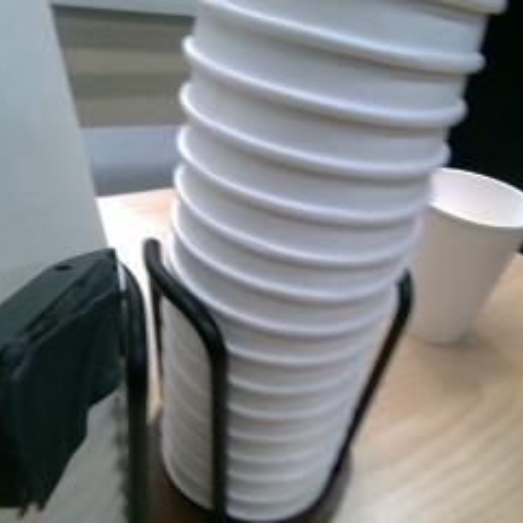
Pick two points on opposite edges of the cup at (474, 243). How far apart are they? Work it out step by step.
Actual size ≈ 12.5 cm
Opposite edges: (448, 344), (491, 179)
Size in pixels = sqrt((491 - 448)^2 + (344 - 179)^2) = 171 px
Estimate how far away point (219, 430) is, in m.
0.172
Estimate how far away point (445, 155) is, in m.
0.144
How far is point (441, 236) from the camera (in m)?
0.303
